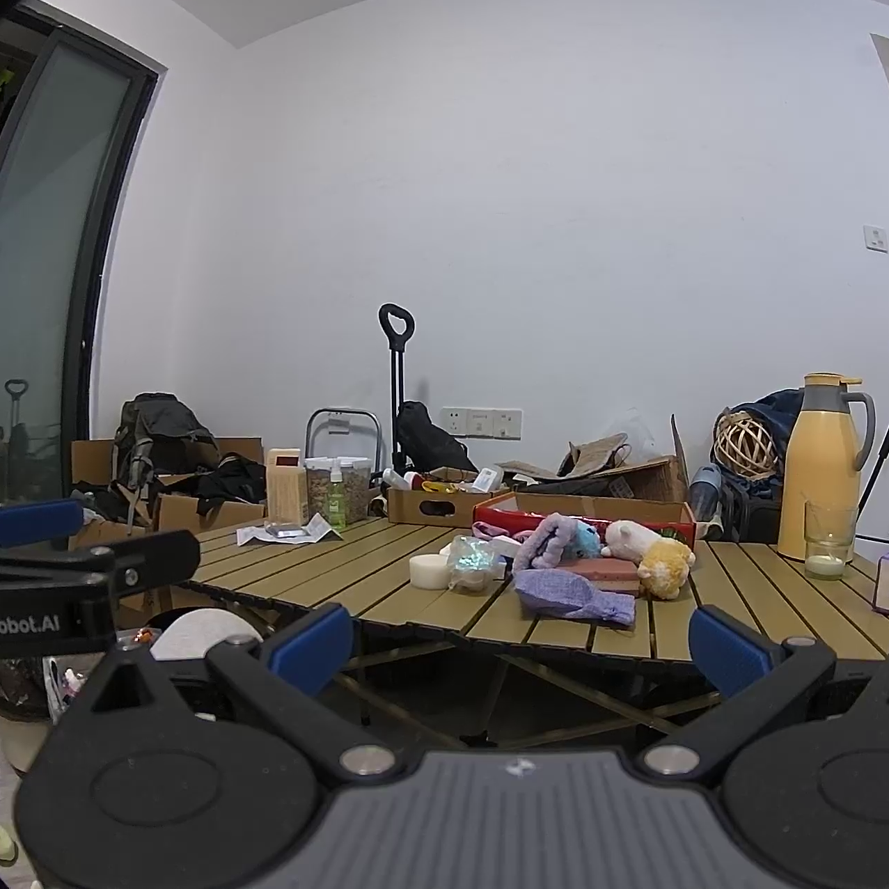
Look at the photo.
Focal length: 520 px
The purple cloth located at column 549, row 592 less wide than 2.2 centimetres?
No
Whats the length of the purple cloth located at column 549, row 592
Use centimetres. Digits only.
12.9
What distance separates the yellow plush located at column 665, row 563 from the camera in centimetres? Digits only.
57.4
